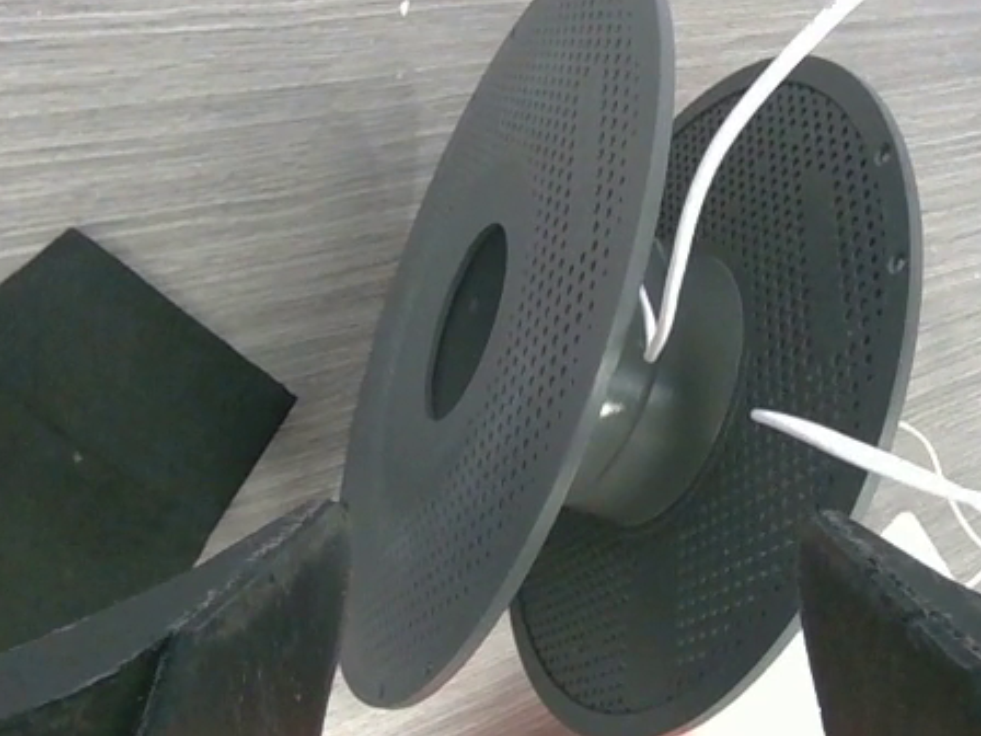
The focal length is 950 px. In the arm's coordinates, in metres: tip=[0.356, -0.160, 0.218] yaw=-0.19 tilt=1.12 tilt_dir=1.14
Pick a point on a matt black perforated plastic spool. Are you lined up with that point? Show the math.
Matt black perforated plastic spool: at (653, 603)
Spot straight below the gripper: (510, 536)
Error right in the picture ≈ 0.060 m
Error up in the picture ≈ -0.012 m
Picture right, in the arm's axes = (cos(yaw), sin(yaw)) = (cos(-0.19), sin(-0.19)) = (0.982, -0.189)
Picture up, in the arm's axes = (-sin(yaw), cos(yaw)) = (0.189, 0.982)
Move = error right * picture right + error up * picture up = 0.060 * (0.982, -0.189) + (-0.012) * (0.189, 0.982) = (0.057, -0.023) m
Target = tip + move = (0.356, -0.160) + (0.057, -0.023) = (0.413, -0.183) m
Length of the move = sqrt(0.057^2 + (-0.023)^2) = 0.061 m
Lined up (within 0.02 m)? 0.061 >= 0.02, so no
